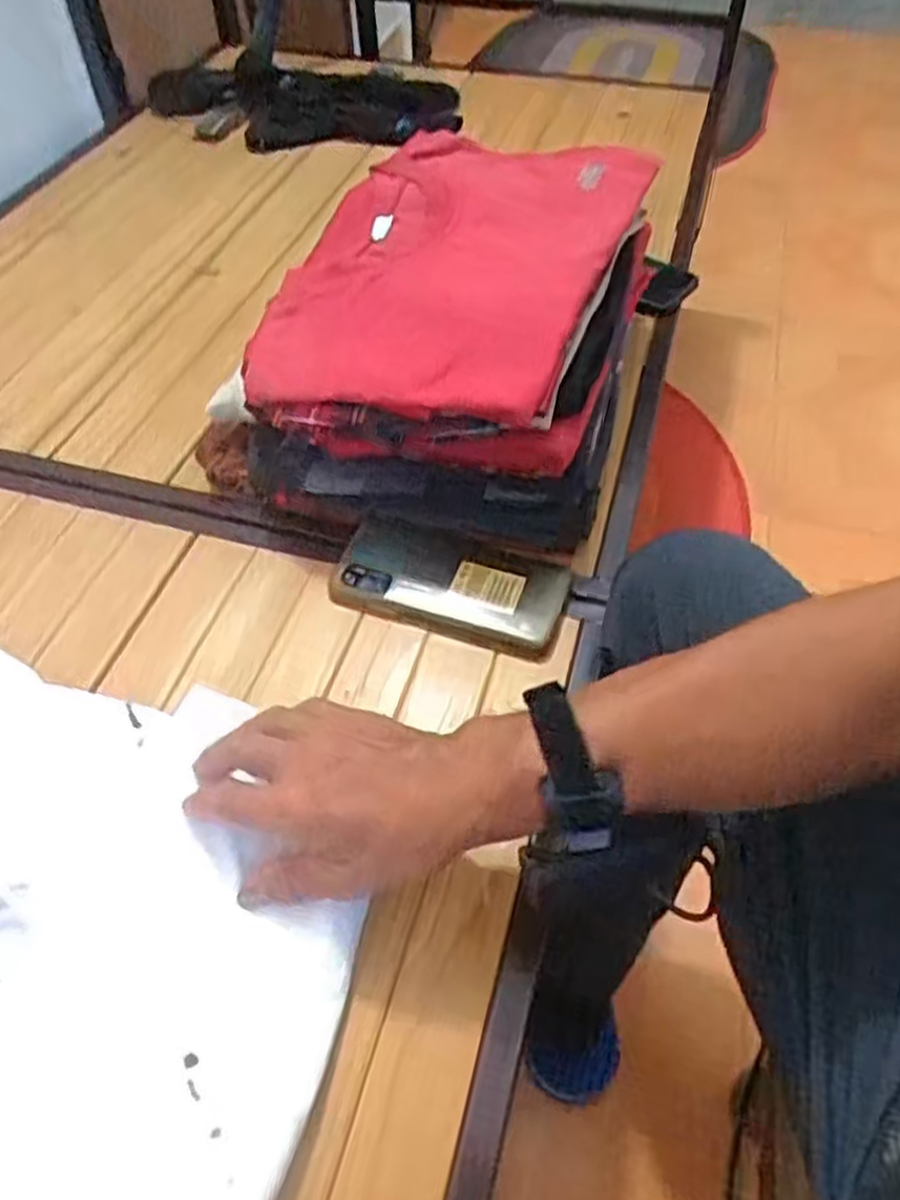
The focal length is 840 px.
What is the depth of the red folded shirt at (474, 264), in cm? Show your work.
Edge pixels: (248, 406), (656, 161)
Physical size ~ 36.4 cm
Size in the image = sqrt((656 - 248)**2 + (406 - 161)**2) = 476 px
Depth = focal length * physical size / size in the image = 840 * 36.4 / 476 = 64.2 cm
